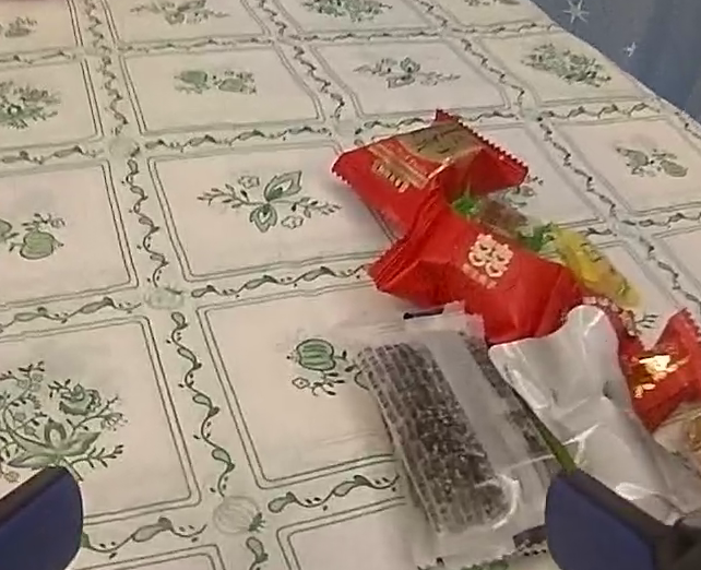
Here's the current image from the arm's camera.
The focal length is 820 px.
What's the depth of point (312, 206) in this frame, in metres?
Roughly 0.326 m from the viewpoint.

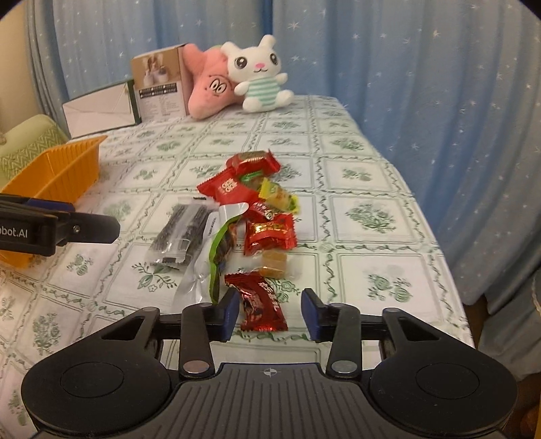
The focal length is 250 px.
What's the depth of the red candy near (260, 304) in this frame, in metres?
Roughly 0.174 m from the viewpoint.

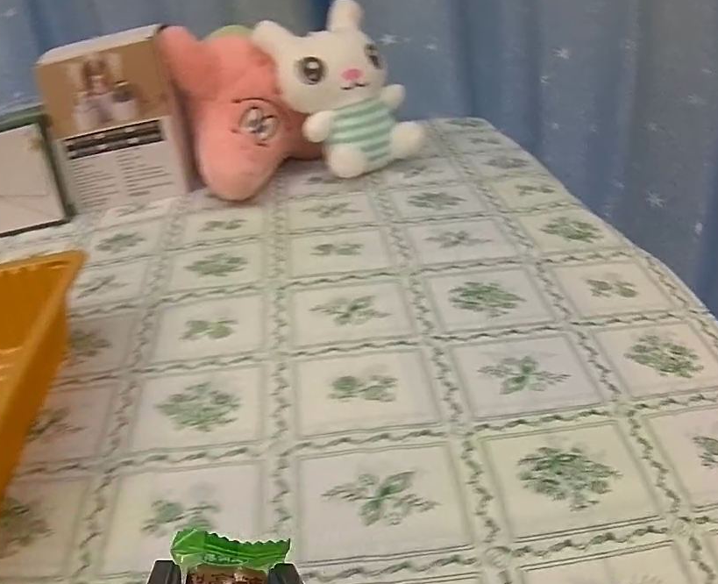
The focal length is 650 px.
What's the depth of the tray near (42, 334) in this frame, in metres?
Roughly 0.361 m from the viewpoint.

